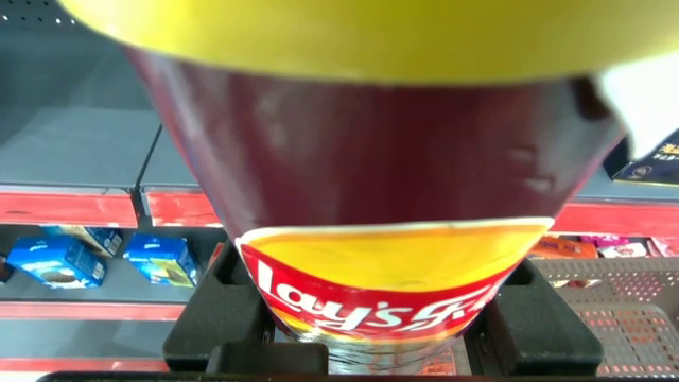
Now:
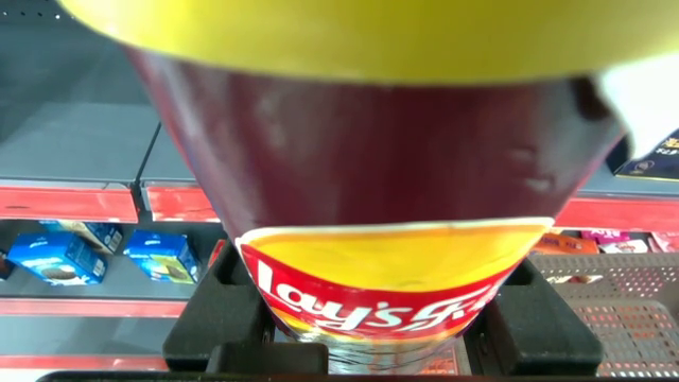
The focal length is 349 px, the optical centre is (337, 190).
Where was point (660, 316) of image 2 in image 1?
[658, 321]
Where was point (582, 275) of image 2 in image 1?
[581, 279]
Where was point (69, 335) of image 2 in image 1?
[68, 338]
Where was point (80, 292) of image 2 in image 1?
[80, 295]
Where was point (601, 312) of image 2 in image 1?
[599, 316]
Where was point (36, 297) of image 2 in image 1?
[36, 301]
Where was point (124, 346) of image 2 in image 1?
[124, 349]
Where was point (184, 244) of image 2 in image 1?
[183, 248]
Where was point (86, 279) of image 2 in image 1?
[85, 282]
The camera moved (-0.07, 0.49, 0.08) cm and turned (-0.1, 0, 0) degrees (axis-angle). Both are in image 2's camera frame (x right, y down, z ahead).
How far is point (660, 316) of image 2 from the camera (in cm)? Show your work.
Same point in image 1: (658, 321)
Lens distortion: small
Corrected for the turn = (658, 321) rotated by (0.1, 0, 0) degrees = (658, 320)
Shift in y = 320 − 316 = 4 px, too small to triangulate
Estimated depth ≈ 41.5 cm
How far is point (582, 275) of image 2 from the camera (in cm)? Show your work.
Same point in image 1: (581, 279)
Lens distortion: small
Corrected for the turn = (581, 279) rotated by (0.1, 0, 0) degrees = (581, 278)
Shift in y = 278 − 275 = 3 px, too small to triangulate
Estimated depth ≈ 40.1 cm
